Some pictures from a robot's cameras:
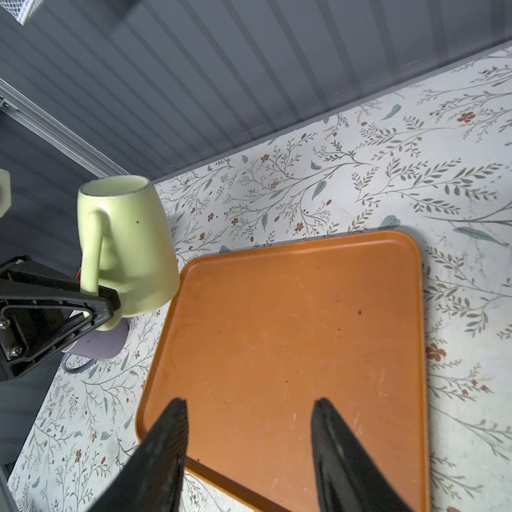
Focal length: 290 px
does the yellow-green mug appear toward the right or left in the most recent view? left
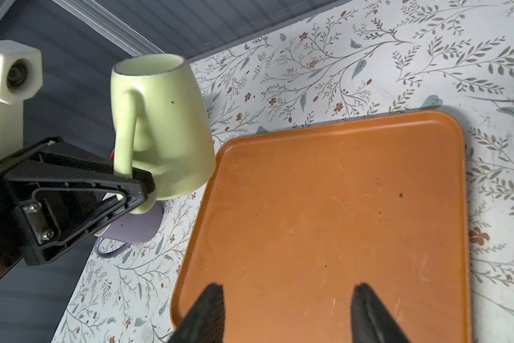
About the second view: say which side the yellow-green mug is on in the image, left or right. left
